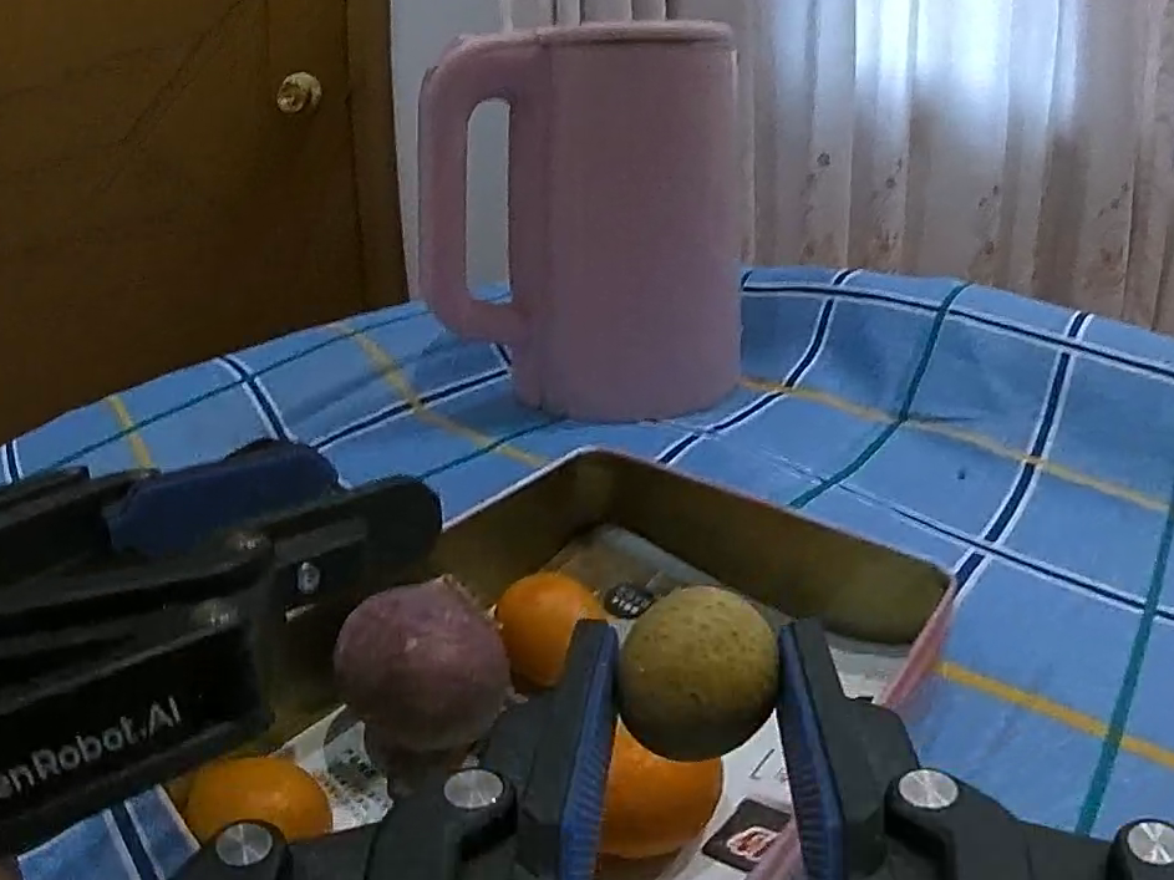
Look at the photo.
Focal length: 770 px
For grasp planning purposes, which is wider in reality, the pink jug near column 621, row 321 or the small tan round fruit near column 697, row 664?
The pink jug
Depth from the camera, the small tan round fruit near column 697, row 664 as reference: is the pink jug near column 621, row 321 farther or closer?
Farther
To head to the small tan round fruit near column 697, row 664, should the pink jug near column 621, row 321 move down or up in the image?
Down
